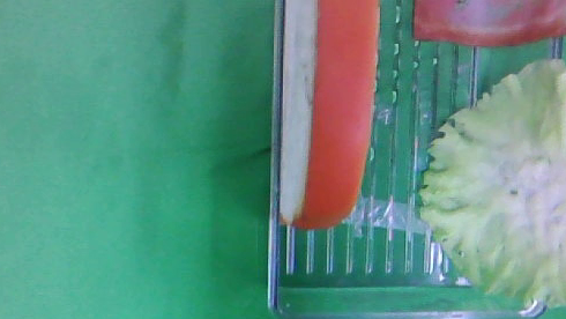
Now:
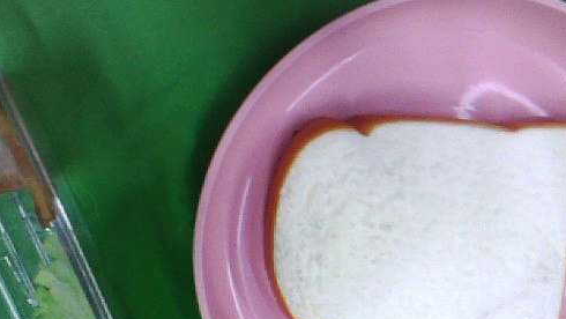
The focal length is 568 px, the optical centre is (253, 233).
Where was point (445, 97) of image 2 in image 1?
out of view
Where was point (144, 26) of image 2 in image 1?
out of view
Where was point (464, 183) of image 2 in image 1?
out of view
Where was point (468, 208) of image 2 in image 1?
out of view
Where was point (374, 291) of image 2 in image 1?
out of view
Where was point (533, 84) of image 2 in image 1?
out of view
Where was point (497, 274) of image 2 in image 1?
out of view
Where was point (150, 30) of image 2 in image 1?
out of view
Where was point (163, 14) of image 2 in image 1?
out of view
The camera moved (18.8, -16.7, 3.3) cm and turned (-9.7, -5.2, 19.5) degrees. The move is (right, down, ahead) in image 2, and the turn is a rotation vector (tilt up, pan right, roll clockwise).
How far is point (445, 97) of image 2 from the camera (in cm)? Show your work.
In image 1: out of view, so can't triangulate
Depth ≈ 24.2 cm
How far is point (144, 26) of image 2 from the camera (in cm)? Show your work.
In image 1: out of view, so can't triangulate
Depth ≈ 23.3 cm
